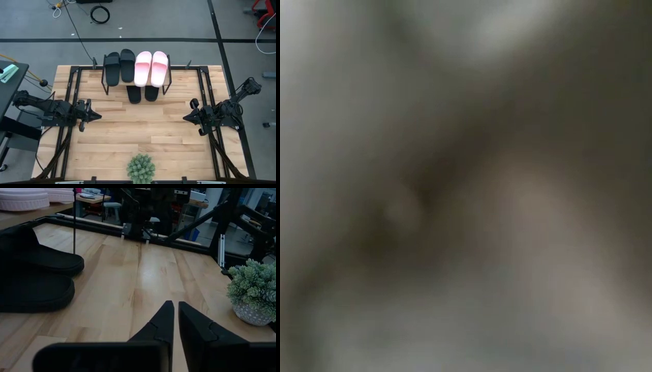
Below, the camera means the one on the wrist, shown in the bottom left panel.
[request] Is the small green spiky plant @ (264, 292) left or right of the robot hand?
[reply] Right.
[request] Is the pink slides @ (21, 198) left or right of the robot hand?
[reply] Left.
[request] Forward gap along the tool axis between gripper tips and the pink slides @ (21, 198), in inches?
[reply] 6.1 inches.
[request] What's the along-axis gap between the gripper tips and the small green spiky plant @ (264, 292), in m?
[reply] 0.209 metres.
